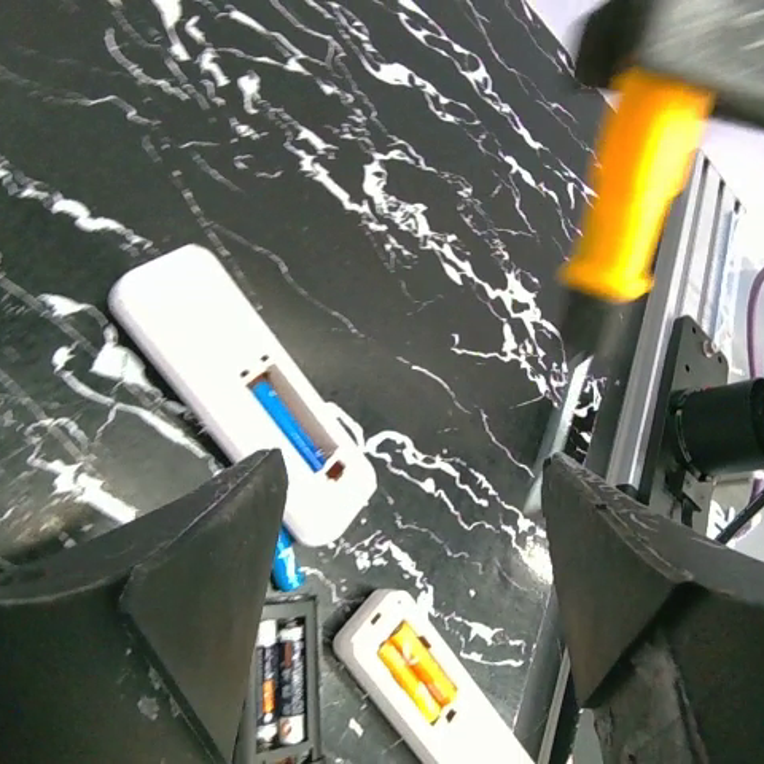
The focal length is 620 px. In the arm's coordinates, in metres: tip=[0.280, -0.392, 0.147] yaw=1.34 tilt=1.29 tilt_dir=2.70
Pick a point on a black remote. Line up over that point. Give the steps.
Black remote: pixel (284, 688)
Going straight down, the gripper lands at: (217, 524)
Error right in the image ≈ 0.031 m
Error up in the image ≈ -0.062 m
Image right, in the arm's axes = (cos(yaw), sin(yaw)) = (cos(1.34), sin(1.34)) = (0.229, 0.973)
Image up, in the arm's axes = (-sin(yaw), cos(yaw)) = (-0.973, 0.229)
Move = error right × image right + error up × image up = 0.031 × (0.229, 0.973) + (-0.062) × (-0.973, 0.229) = (0.067, 0.016) m
Goal = tip + move = (0.280, -0.392) + (0.067, 0.016) = (0.347, -0.376) m
Length of the move = √(0.067² + 0.016²) = 0.069 m
Already lined up (within 0.02 m)? 0.069 ≥ 0.02, so no
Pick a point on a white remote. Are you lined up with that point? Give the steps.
White remote: pixel (245, 400)
Going straight down, the gripper lands at: (217, 524)
Error right in the image ≈ -0.003 m
Error up in the image ≈ 0.045 m
Image right, in the arm's axes = (cos(yaw), sin(yaw)) = (cos(1.34), sin(1.34)) = (0.229, 0.973)
Image up, in the arm's axes = (-sin(yaw), cos(yaw)) = (-0.973, 0.229)
Move = error right × image right + error up × image up = -0.003 × (0.229, 0.973) + 0.045 × (-0.973, 0.229) = (-0.044, 0.007) m
Goal = tip + move = (0.280, -0.392) + (-0.044, 0.007) = (0.236, -0.385) m
Length of the move = √((-0.044)² + 0.007²) = 0.045 m
Lined up (within 0.02 m)? 0.045 ≥ 0.02, so no
